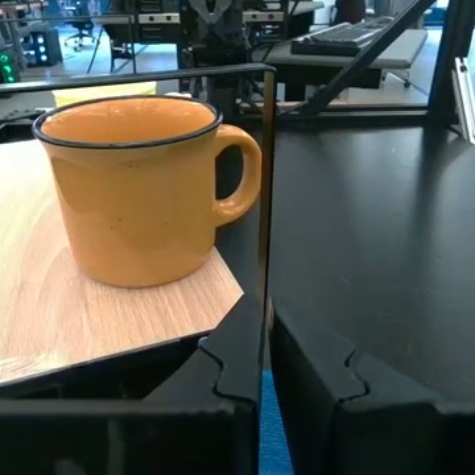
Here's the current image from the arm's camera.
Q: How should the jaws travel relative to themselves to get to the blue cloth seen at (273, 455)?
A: 1.2 centimetres to the right, 11.0 centimetres down and 5.9 centimetres forward.
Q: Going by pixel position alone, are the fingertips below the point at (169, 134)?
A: Yes.
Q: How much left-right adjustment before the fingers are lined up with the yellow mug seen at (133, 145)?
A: 6.0 centimetres to the left.
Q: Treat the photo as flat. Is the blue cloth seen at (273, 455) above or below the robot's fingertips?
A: Below.
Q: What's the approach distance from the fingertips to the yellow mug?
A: 13.3 centimetres.
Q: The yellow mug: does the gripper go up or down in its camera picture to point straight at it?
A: Up.
